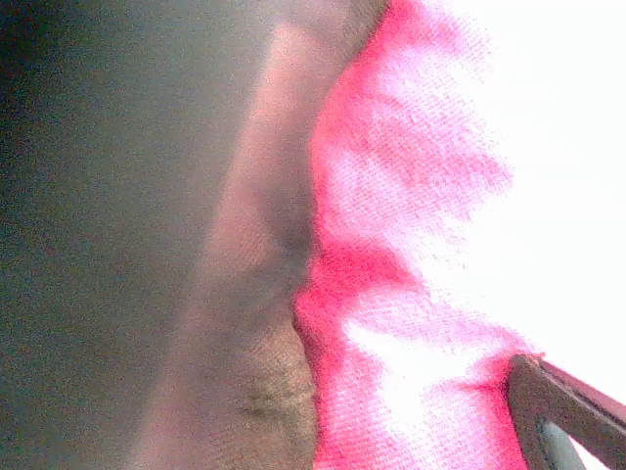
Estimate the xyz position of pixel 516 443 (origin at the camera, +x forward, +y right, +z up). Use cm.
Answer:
(9.2, 4.8, -5.0)

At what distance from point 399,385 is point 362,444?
0.055 feet

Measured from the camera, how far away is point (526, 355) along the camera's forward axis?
3.53 inches

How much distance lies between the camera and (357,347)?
98 millimetres

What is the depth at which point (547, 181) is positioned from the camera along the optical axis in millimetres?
99

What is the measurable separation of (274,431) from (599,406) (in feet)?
0.27

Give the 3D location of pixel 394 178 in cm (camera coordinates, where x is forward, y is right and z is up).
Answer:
(10.4, 2.1, 1.6)

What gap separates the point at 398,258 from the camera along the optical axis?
0.326 ft

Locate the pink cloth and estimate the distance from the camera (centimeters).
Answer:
[391, 295], 10.0 centimeters

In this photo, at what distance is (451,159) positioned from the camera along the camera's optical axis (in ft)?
0.33

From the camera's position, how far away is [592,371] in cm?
9.7

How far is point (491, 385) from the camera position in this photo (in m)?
0.10

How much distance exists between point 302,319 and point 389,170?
0.05m

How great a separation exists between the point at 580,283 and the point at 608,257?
0.035ft

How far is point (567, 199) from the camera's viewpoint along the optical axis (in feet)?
0.33
